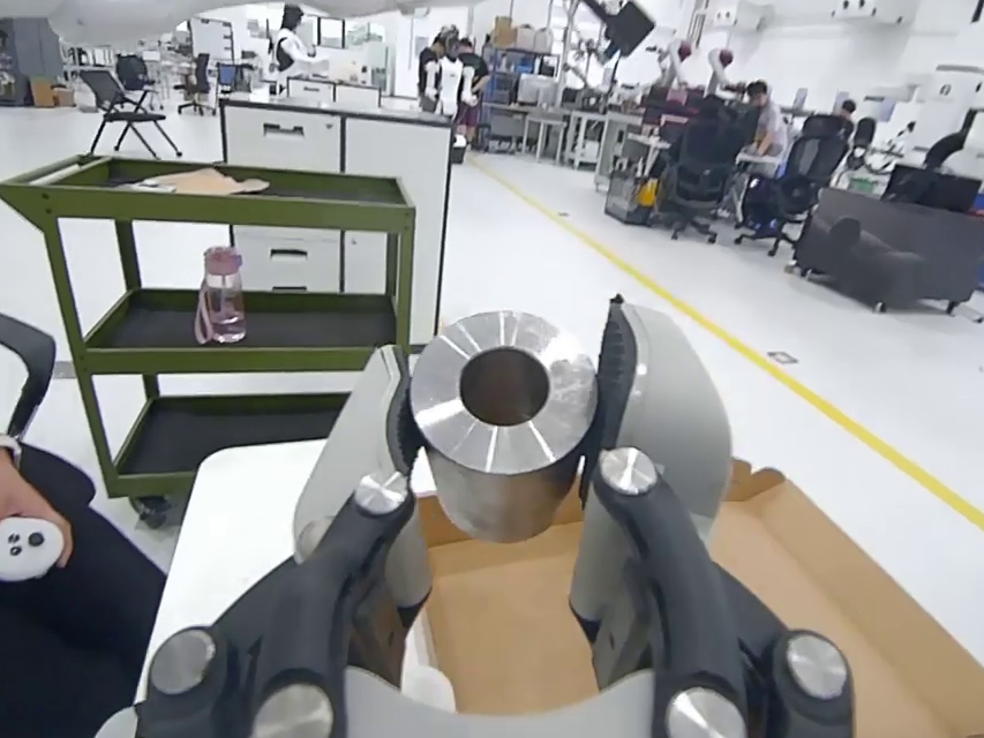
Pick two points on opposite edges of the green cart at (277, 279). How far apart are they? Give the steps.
True size ≈ 70.9 cm
Edge pixels: (70, 357), (414, 228)
Size in pixels = √((414 − 70)² + (357 − 228)²) = 367 px
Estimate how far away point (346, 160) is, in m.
1.670
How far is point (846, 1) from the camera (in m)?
5.115
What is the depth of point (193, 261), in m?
2.640
